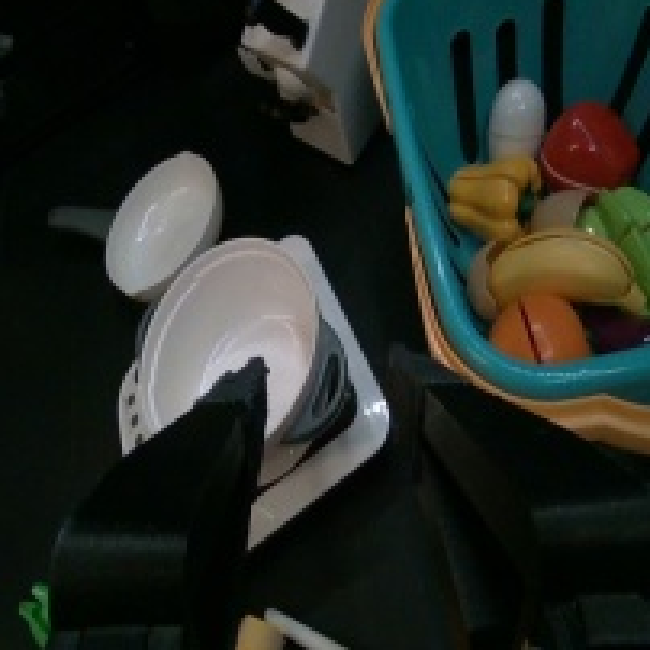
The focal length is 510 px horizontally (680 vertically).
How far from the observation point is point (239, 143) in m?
0.496

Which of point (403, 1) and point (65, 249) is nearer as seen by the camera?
point (403, 1)

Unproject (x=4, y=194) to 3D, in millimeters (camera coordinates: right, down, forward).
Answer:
(-395, -121, 599)

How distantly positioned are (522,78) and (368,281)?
156mm

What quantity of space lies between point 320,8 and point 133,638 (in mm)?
347

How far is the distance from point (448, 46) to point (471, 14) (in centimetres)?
2.0

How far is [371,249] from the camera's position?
0.391 meters

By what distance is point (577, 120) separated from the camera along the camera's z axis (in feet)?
1.117

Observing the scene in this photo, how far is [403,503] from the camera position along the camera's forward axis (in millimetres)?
305

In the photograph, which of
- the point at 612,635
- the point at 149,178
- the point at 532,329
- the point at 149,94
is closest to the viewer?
the point at 612,635

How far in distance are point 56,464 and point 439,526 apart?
1.215 ft

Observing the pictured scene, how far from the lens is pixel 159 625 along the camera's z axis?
0.235ft

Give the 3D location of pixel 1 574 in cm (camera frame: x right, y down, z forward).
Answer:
(-24.2, 14.0, 36.6)

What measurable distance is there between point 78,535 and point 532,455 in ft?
0.241

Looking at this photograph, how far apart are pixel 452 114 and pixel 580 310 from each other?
14.1 cm

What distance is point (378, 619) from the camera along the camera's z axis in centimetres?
28.3

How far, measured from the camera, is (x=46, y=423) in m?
0.416

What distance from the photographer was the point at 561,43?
35.6cm

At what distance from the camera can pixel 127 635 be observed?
71 millimetres

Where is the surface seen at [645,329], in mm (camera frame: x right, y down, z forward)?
(179, 2, 289)

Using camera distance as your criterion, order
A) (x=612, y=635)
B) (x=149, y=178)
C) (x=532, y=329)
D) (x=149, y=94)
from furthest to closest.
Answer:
(x=149, y=94) → (x=149, y=178) → (x=532, y=329) → (x=612, y=635)

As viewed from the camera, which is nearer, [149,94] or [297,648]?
[297,648]
